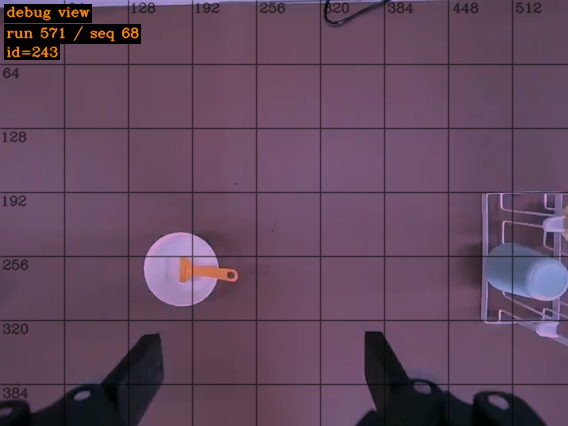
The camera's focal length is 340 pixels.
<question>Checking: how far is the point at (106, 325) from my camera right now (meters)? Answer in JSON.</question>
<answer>{"value_m": 0.594}</answer>
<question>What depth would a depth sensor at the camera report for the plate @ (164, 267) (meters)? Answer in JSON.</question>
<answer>{"value_m": 0.570}</answer>
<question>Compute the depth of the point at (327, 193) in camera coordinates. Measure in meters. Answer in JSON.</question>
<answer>{"value_m": 0.590}</answer>
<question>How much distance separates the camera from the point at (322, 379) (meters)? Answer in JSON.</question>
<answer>{"value_m": 0.608}</answer>
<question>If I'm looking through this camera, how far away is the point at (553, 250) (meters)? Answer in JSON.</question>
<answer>{"value_m": 0.596}</answer>
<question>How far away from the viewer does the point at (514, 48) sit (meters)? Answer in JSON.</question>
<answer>{"value_m": 0.583}</answer>
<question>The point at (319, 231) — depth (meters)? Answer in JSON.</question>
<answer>{"value_m": 0.593}</answer>
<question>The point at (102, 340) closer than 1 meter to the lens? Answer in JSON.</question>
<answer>{"value": true}</answer>
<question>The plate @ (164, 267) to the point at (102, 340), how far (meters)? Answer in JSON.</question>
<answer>{"value_m": 0.178}</answer>
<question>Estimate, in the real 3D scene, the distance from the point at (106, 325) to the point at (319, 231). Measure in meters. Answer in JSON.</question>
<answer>{"value_m": 0.405}</answer>
